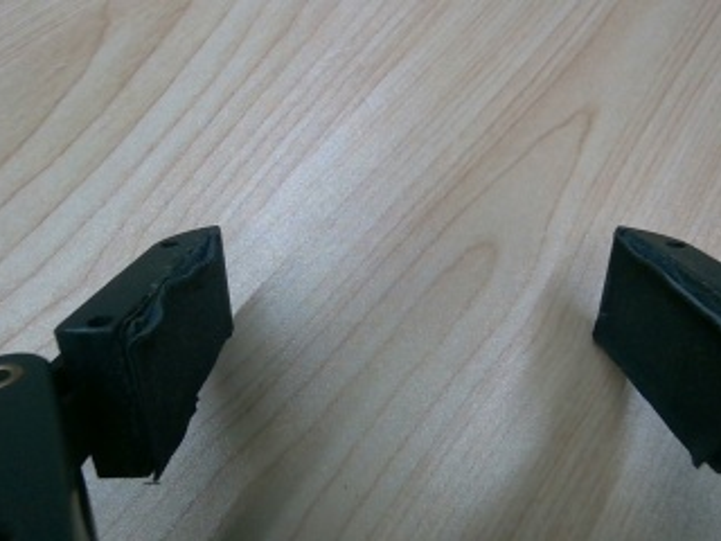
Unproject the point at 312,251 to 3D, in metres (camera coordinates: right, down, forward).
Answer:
(-0.011, -0.004, 0.114)

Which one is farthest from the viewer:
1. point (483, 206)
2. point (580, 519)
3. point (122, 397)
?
point (483, 206)

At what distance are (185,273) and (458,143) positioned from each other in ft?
0.251

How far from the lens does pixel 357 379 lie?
103 mm

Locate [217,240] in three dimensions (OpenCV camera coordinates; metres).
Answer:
(-0.026, -0.006, 0.092)

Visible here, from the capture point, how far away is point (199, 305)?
0.083m

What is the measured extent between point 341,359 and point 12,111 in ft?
0.357

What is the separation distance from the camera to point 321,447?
0.098 metres

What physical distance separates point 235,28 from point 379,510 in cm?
13.0

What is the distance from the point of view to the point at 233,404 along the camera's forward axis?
10.2 cm

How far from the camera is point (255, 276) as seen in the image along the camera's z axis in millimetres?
112

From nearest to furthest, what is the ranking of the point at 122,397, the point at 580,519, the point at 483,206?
the point at 122,397
the point at 580,519
the point at 483,206

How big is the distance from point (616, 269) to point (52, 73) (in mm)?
149

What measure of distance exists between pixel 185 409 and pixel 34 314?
56 millimetres

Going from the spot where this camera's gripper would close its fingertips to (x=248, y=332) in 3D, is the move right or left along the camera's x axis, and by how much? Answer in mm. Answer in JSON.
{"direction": "left", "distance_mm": 39}

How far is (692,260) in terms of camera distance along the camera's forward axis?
0.078m

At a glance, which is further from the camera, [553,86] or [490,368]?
[553,86]

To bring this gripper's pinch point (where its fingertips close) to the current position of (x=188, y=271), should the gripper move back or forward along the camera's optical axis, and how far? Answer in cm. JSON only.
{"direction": "back", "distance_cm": 3.0}

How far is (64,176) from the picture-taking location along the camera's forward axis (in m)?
0.123

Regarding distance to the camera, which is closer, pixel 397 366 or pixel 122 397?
pixel 122 397

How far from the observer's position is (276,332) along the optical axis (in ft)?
0.352

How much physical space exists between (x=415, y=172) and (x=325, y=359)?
0.167 feet

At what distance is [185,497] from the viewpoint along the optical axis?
0.314 ft

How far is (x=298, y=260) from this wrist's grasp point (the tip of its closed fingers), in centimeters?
3.0

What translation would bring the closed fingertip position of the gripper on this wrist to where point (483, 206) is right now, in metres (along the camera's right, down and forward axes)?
(0.015, -0.018, 0.006)

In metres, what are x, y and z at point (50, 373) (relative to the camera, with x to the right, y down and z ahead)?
(-0.040, 0.013, 0.065)

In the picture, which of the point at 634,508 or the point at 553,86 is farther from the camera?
the point at 553,86
